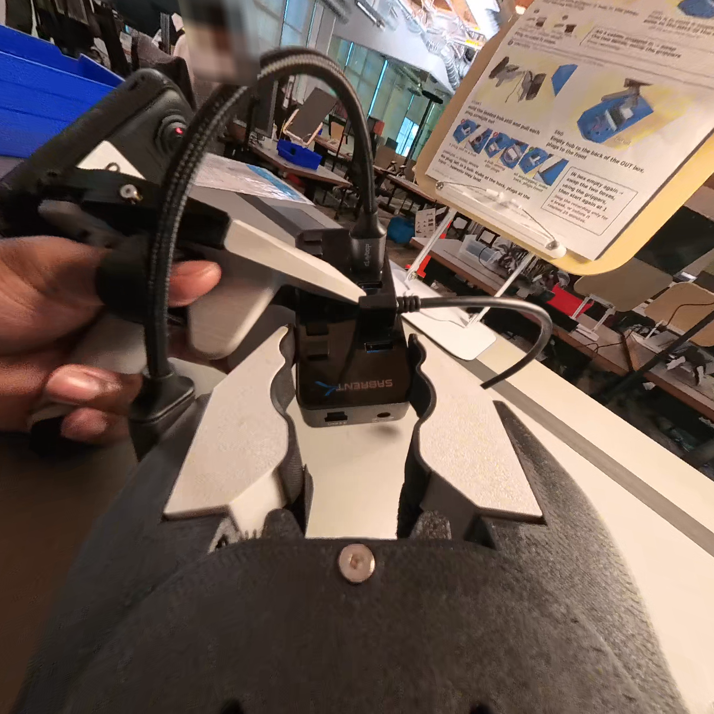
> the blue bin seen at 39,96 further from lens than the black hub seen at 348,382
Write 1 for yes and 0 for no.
1
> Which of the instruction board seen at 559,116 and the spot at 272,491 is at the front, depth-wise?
The spot at 272,491.
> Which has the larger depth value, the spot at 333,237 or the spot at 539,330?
The spot at 539,330.
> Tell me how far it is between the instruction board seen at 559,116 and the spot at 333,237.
43.1 cm.
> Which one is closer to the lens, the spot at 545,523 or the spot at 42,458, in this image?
The spot at 545,523.
